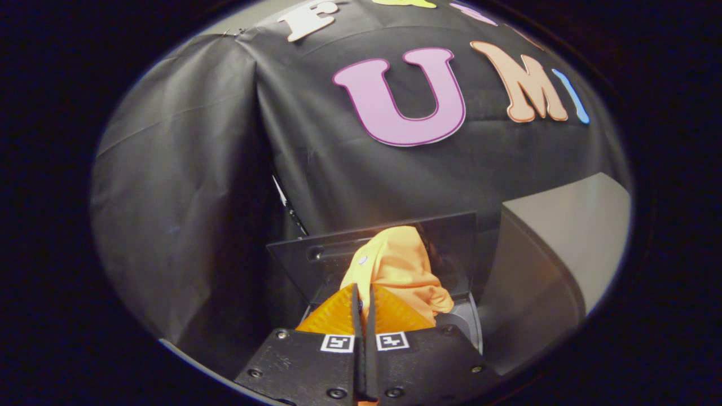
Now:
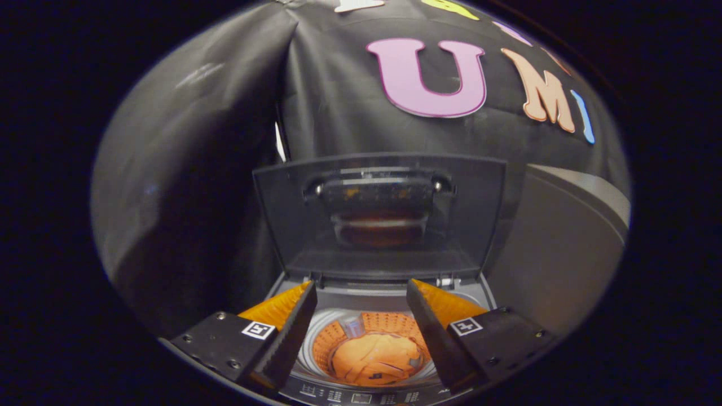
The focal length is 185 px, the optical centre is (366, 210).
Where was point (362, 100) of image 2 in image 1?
[346, 141]
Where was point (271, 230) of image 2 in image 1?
[293, 281]
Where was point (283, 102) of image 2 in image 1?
[273, 160]
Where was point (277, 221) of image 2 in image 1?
[296, 276]
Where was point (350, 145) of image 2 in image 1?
[347, 188]
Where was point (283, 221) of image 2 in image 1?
[301, 275]
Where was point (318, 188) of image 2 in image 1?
[318, 255]
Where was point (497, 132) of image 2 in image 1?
[485, 145]
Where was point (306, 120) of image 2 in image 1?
[299, 176]
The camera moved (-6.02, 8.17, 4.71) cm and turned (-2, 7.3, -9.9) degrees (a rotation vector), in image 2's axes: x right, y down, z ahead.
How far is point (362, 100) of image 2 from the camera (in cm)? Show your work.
Same point in image 1: (346, 141)
Lens distortion: too large to triangulate
Estimated depth ≈ 37.5 cm
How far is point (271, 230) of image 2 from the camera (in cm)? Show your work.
Same point in image 1: (293, 281)
Lens distortion: too large to triangulate
Estimated depth ≈ 24.5 cm
